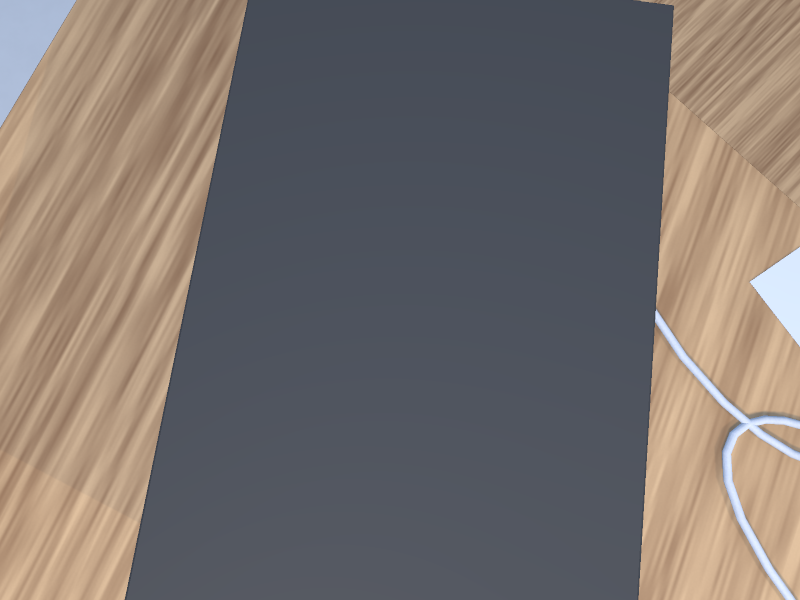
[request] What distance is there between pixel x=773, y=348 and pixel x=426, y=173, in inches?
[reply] 7.0in
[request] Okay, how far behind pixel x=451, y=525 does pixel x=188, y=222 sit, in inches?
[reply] 3.7in
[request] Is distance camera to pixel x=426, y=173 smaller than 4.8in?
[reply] No
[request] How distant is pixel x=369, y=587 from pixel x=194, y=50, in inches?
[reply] 9.5in
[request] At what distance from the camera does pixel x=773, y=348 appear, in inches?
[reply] 9.9in
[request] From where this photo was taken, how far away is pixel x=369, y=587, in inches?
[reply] 6.3in
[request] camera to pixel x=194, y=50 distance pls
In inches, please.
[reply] 10.7in
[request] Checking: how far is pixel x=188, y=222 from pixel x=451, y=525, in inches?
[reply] 6.8in
